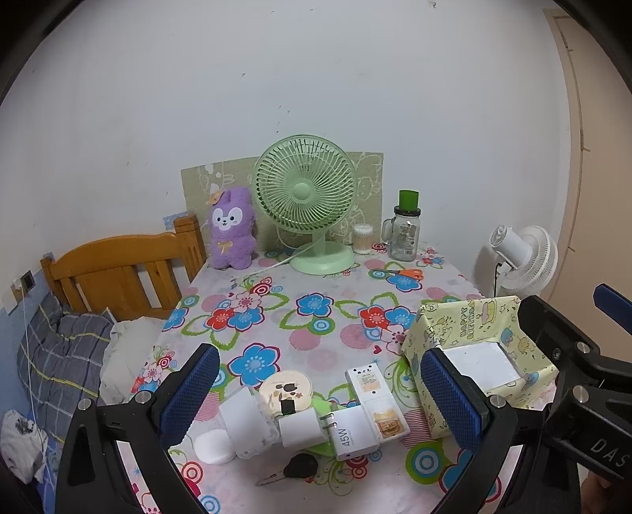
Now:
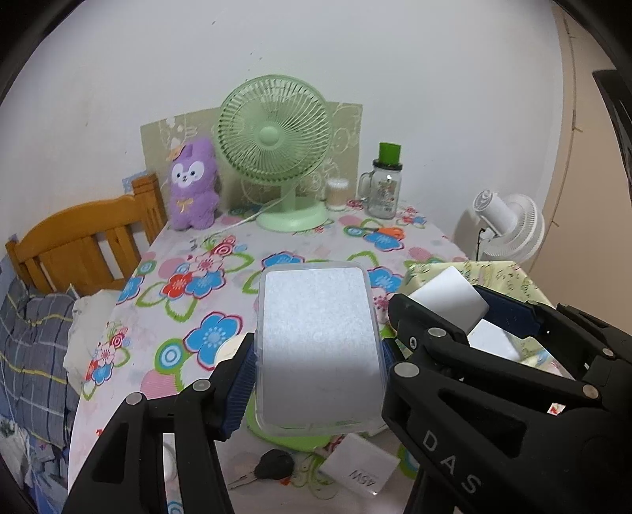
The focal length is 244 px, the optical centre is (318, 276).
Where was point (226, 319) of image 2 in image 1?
[266, 349]
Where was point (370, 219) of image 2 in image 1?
[392, 261]
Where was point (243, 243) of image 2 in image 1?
[279, 284]
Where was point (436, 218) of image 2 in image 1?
[454, 257]
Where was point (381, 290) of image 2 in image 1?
[399, 326]
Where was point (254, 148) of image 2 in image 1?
[288, 201]
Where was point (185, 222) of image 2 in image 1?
[225, 262]
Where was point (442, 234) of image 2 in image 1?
[458, 272]
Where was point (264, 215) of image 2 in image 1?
[297, 259]
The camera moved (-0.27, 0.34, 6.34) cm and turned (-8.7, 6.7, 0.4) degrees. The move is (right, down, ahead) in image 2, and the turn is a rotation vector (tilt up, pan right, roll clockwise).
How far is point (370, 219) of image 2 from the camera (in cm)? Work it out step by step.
In image 1: (392, 261)
Lens distortion: small
Without the rotation = (392, 261) rotated by (8.7, -6.7, -0.4) degrees = (363, 224)
Parallax in x = 363 - 370 = -7 px, too small to triangulate
Estimated depth ≈ 58.1 cm
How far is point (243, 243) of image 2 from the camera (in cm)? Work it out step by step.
In image 1: (279, 284)
Lens distortion: small
Without the rotation = (279, 284) rotated by (8.7, -6.7, -0.4) degrees = (249, 247)
Parallax in x = 249 - 243 = 6 px, too small to triangulate
Estimated depth ≈ 47.8 cm
